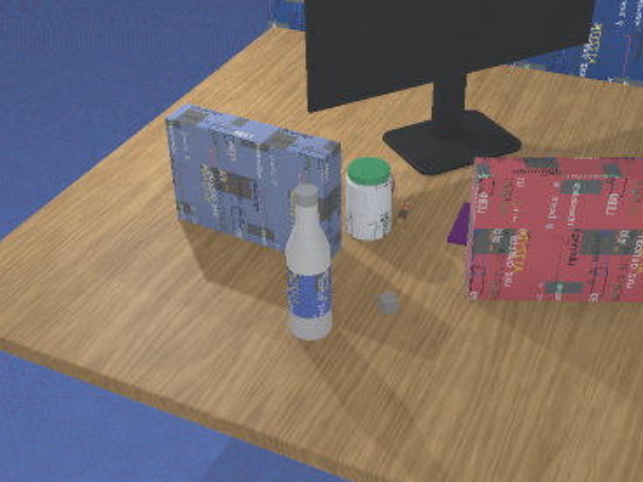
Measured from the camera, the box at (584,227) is 1.24 meters away.
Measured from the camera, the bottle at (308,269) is 1.19 meters away.
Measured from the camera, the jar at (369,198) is 1.39 meters away.
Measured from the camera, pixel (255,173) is 1.36 meters away.
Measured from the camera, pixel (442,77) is 1.60 meters away.
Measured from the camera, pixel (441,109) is 1.65 meters away.
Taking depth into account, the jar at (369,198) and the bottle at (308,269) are 0.25 meters apart.
